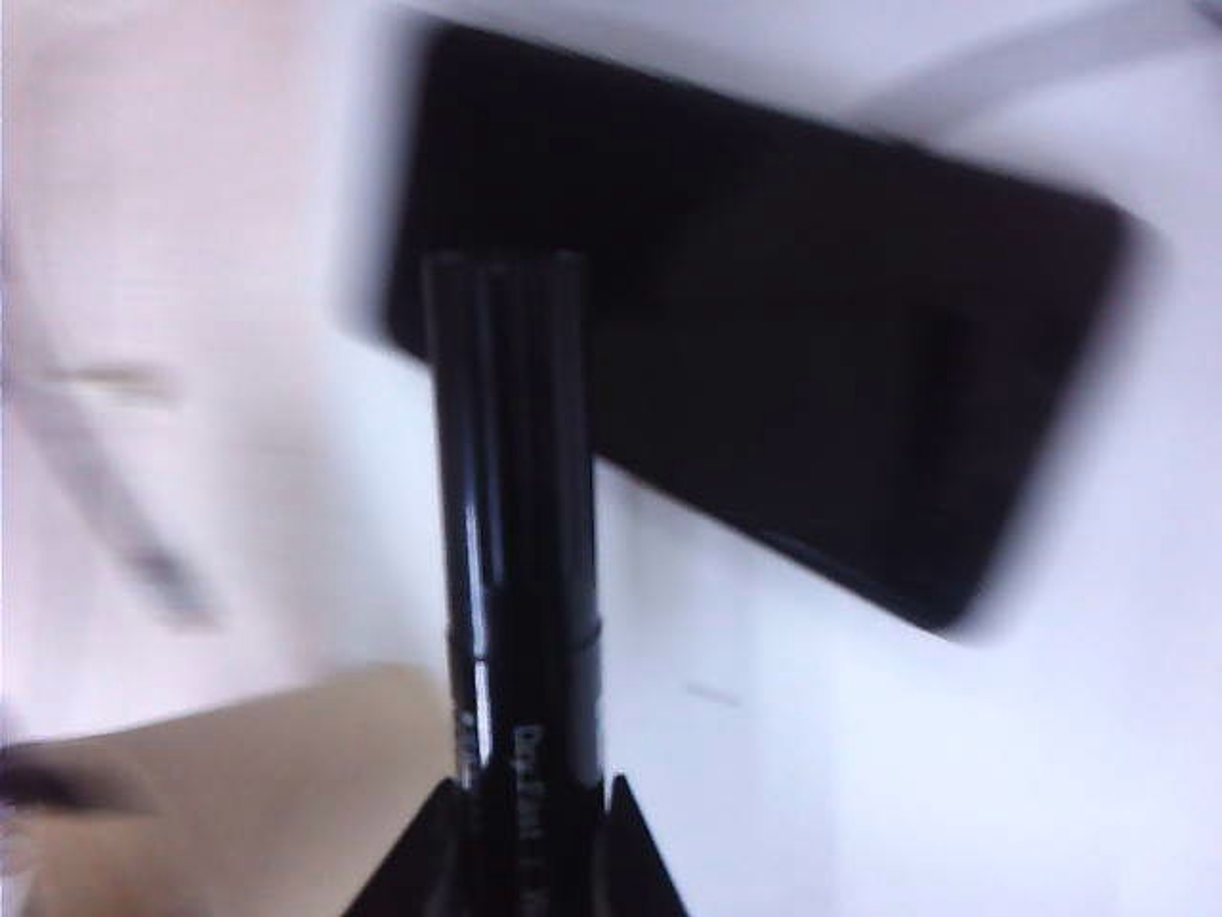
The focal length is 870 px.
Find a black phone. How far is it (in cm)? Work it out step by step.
Pixel: (842, 319)
Endpoints: (676, 495), (784, 112)
Size in the image = √((784 − 676)² + (495 − 112)²) = 398 px
Physical size ≈ 8.1 cm
Depth = focal length × physical size ÷ size in the image = 870 × 8.1 ÷ 398 = 17.7 cm
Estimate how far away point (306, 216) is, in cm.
26.2
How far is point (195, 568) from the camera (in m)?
0.32
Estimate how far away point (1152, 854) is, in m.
0.16
